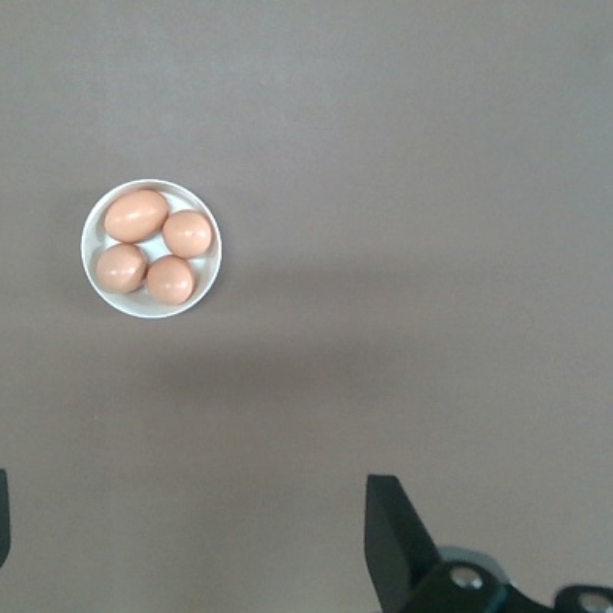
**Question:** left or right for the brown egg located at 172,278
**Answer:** left

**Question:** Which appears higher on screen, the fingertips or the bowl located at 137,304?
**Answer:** the bowl located at 137,304

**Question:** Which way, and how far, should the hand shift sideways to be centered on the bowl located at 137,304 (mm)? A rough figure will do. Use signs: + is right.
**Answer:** -69

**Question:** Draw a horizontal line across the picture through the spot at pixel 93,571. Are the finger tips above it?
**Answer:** yes

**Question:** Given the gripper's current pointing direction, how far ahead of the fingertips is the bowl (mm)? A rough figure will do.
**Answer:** 368

